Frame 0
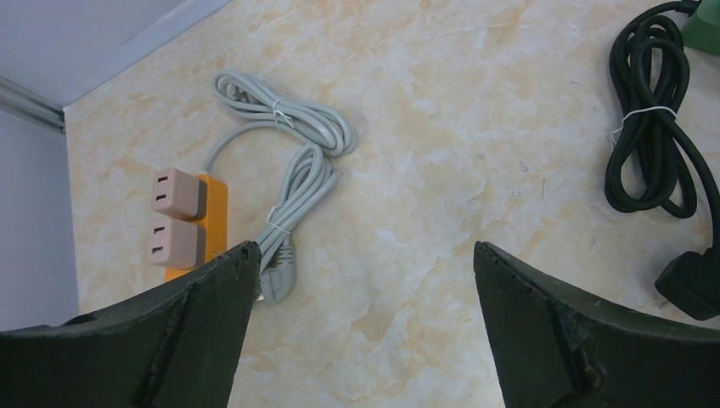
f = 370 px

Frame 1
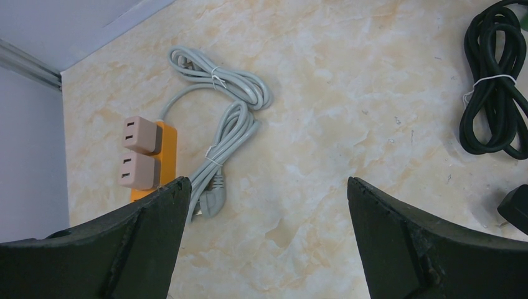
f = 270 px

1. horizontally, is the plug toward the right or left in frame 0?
right
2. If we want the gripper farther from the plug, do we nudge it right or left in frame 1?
right
